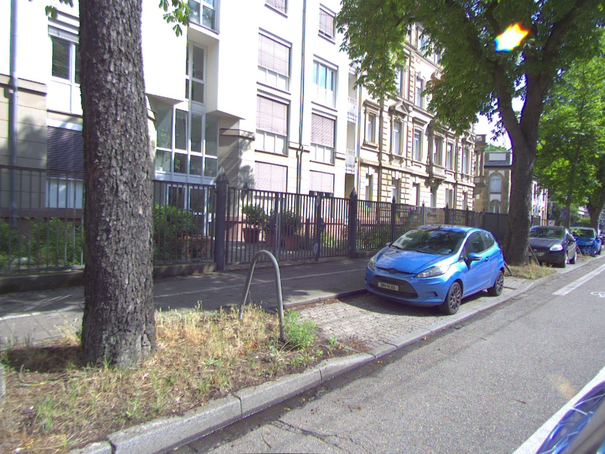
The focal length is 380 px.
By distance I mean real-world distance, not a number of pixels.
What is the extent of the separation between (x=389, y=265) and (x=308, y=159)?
44.4 feet

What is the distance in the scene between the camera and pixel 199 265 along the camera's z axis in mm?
8343

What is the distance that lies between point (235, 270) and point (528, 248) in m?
8.89

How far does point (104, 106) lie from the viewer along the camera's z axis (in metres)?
2.99

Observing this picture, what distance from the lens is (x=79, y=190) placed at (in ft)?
38.9

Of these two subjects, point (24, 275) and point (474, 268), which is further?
point (474, 268)

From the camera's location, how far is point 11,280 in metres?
5.80

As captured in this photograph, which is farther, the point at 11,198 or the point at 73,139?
the point at 73,139

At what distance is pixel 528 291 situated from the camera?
9124mm

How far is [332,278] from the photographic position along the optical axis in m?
8.48

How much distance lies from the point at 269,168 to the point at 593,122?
14.2m

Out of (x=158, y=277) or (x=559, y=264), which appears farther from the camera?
(x=559, y=264)

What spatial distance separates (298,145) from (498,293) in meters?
12.6

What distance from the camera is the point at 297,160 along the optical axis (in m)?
19.0

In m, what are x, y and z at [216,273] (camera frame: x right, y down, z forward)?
(-1.95, 1.01, 8.38)

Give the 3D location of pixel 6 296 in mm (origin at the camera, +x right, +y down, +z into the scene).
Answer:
(-4534, 1029, 5528)

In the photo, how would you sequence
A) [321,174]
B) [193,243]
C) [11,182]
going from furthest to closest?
1. [321,174]
2. [193,243]
3. [11,182]

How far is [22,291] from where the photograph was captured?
5881 millimetres

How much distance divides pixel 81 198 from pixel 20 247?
6.54m

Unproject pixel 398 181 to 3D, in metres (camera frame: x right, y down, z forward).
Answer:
(6.67, -3.10, 26.65)

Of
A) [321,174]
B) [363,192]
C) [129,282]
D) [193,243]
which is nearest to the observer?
[129,282]

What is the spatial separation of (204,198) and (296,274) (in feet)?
8.95

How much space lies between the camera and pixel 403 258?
6823mm
